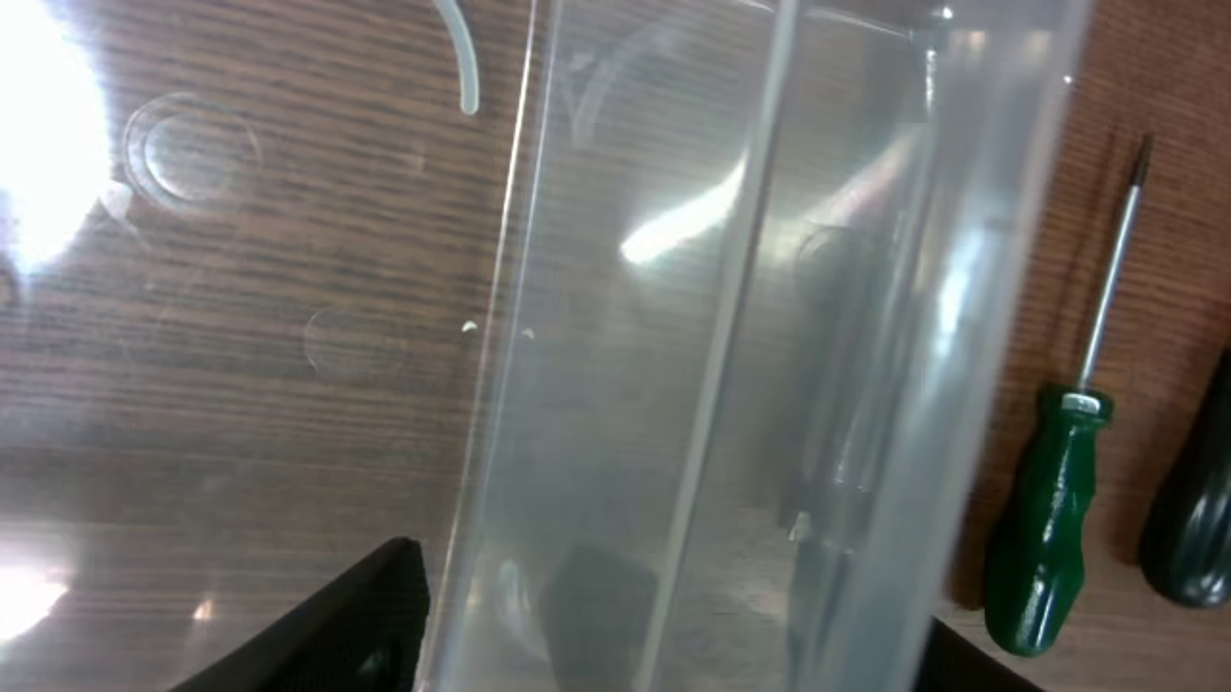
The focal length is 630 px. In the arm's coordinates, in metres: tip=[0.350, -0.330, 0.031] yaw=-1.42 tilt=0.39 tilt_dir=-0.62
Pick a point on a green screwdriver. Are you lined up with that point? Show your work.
Green screwdriver: at (1031, 569)
Where the gripper would land: (559, 470)
Error right in the picture: about 0.118 m
Error up in the picture: about -0.032 m
Picture right, in the arm's axes = (cos(yaw), sin(yaw)) = (cos(-1.42), sin(-1.42)) = (0.150, -0.989)
Picture up, in the arm's axes = (-sin(yaw), cos(yaw)) = (0.989, 0.150)
Move = error right * picture right + error up * picture up = 0.118 * (0.150, -0.989) + (-0.032) * (0.989, 0.150) = (-0.014, -0.122) m
New position = tip + move = (0.350, -0.330) + (-0.014, -0.122) = (0.336, -0.452) m
Distance to move = sqrt((-0.014)^2 + (-0.122)^2) = 0.123 m
Lined up (within 0.02 m)? 0.123 >= 0.02, so no
